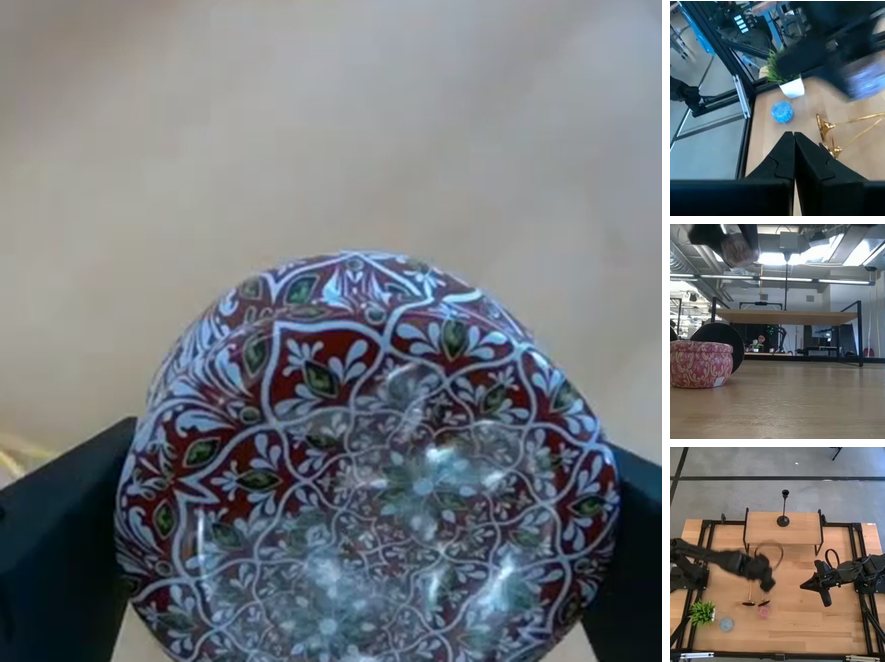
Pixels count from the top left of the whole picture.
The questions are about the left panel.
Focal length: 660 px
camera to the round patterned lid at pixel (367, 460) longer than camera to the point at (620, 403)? No
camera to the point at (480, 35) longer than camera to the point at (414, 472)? Yes
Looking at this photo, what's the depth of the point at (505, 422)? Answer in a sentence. That's 0.079 m.
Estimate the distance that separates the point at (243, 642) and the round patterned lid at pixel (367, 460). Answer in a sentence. That's roughly 0.029 m.
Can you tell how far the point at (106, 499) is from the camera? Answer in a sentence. I'd say 0.080 m.
